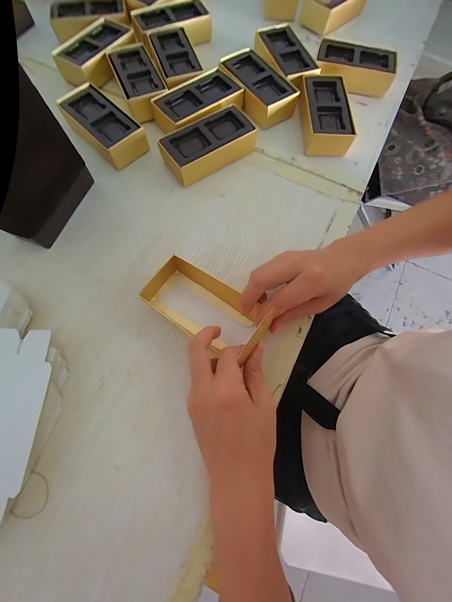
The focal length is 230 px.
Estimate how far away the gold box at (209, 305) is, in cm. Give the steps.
Opposite edges: (151, 278), (260, 343)
Real span ≈ 13.2 cm
Span in pixels = √((260 - 151)² + (343 - 278)²) = 127 px
Distance from the camera = focal length × real span / span in pixels = 230 × 13.2 / 127 = 23.9 cm
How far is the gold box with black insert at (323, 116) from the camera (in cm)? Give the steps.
Opposite edges: (321, 75), (332, 157)
Real span ≈ 11.4 cm
Span in pixels = √((332 - 321)² + (157 - 75)²) = 83 px
Distance from the camera = focal length × real span / span in pixels = 230 × 11.4 / 83 = 31.6 cm
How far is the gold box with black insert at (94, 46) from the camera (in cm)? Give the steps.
Opposite edges: (63, 77), (132, 30)
Real span ≈ 12.9 cm
Span in pixels = √((132 - 63)² + (77 - 30)²) = 83 px
Distance from the camera = focal length × real span / span in pixels = 230 × 12.9 / 83 = 35.7 cm
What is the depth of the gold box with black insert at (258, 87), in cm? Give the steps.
Opposite edges: (221, 58), (289, 117)
Real span ≈ 13.0 cm
Span in pixels = √((289 - 221)² + (117 - 58)²) = 90 px
Distance from the camera = focal length × real span / span in pixels = 230 × 13.0 / 90 = 33.2 cm
